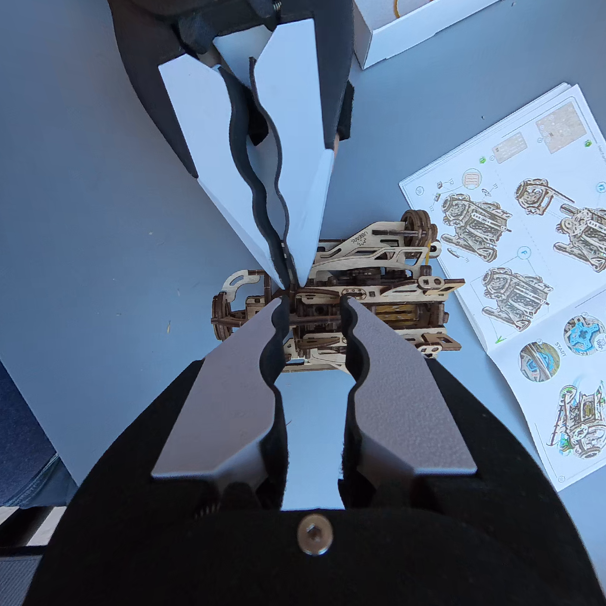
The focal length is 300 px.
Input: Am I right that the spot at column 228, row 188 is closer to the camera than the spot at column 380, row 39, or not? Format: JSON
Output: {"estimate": true}
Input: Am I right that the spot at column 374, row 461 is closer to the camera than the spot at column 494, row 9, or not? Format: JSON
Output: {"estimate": true}
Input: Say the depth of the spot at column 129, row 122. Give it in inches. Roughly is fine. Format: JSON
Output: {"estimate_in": 9}
